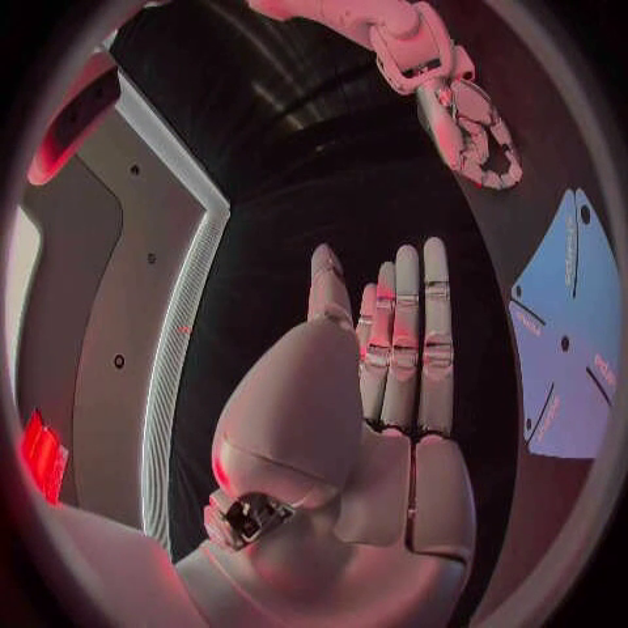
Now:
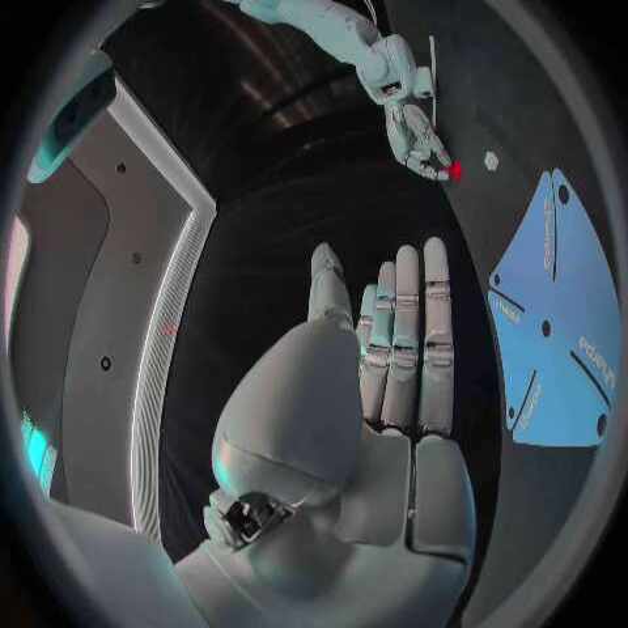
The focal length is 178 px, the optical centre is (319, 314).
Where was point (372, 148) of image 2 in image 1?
[386, 149]
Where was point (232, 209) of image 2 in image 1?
[246, 211]
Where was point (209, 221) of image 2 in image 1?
[223, 222]
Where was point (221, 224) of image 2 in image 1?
[235, 225]
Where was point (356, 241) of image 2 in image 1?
[372, 244]
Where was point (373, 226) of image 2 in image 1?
[389, 230]
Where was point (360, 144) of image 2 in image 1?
[374, 145]
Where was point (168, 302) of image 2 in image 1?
[181, 302]
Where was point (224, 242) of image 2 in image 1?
[238, 243]
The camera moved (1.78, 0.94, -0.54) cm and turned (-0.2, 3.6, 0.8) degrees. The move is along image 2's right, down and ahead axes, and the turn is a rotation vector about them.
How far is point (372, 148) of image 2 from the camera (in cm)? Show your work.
In image 1: (386, 149)
Lens distortion: too large to triangulate
Depth ≈ 81.8 cm
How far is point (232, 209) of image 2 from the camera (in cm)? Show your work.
In image 1: (246, 211)
Lens distortion: too large to triangulate
Depth ≈ 116.7 cm
